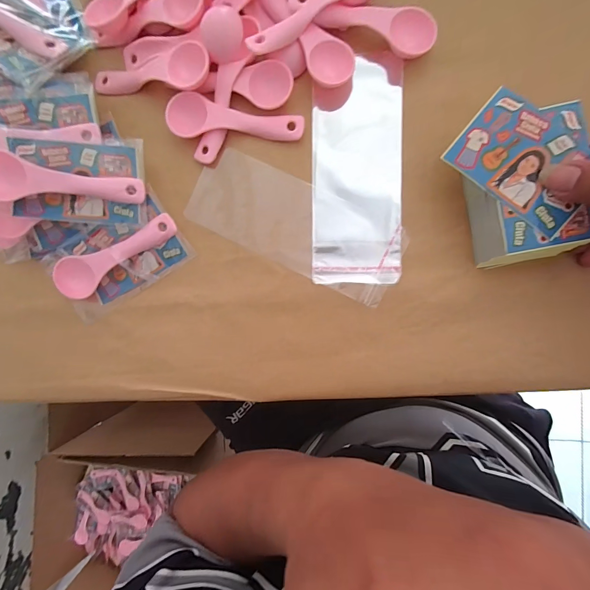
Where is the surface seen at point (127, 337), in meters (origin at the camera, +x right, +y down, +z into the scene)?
(-0.147, 0.037, 0.271)

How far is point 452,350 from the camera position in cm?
24.3

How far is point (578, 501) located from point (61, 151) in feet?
5.505

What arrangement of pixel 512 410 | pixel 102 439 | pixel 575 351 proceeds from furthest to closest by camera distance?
pixel 102 439 > pixel 512 410 > pixel 575 351

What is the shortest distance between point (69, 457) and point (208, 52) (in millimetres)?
879

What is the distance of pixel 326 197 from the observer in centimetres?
25.3

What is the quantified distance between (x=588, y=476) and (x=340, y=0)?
155.9 centimetres

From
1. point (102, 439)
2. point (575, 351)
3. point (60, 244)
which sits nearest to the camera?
point (575, 351)

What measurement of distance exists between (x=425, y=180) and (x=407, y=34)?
0.106 metres

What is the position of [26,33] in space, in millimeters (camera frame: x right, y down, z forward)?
(-212, -206, 245)

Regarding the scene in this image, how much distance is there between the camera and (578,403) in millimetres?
1091

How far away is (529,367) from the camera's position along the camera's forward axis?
23.9cm

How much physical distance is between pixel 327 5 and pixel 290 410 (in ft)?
1.384

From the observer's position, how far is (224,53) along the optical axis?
240 millimetres

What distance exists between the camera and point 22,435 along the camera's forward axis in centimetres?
100.0

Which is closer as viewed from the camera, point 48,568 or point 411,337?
point 411,337

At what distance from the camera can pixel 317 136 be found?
252mm

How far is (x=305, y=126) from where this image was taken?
0.825 feet

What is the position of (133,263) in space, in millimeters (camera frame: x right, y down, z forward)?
(-142, -27, 272)

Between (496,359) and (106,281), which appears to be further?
(106,281)

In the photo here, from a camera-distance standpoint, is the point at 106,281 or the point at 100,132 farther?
the point at 106,281

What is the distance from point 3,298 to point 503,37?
1.575 feet

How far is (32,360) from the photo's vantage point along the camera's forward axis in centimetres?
27.6
